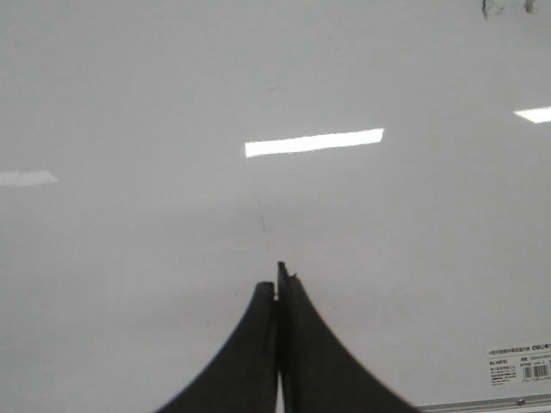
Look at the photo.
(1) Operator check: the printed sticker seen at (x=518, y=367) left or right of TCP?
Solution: My answer: right.
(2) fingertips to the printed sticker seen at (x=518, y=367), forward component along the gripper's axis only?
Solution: Around 0.15 meters forward.
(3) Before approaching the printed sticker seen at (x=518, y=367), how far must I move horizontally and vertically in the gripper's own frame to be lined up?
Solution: Move 0.18 meters right and 0.15 meters down.
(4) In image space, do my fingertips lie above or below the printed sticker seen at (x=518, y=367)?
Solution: The fingertips appear above the printed sticker seen at (x=518, y=367) in the image.
